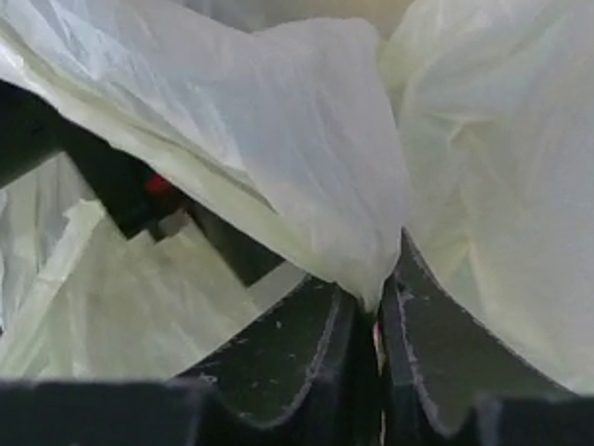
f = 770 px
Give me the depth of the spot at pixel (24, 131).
0.174 meters

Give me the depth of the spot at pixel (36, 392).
0.036 meters

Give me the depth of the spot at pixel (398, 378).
0.080 meters

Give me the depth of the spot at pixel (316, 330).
0.094 meters

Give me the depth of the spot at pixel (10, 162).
0.178 meters

